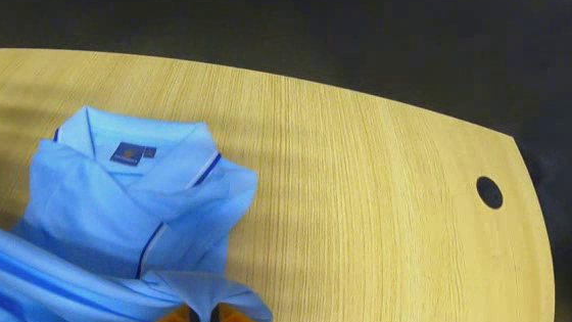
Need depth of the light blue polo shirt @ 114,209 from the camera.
That's 24 cm.
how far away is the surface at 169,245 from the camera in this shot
Approximately 24 cm.
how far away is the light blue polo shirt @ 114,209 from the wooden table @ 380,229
~25 cm
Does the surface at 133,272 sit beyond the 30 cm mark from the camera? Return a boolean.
False
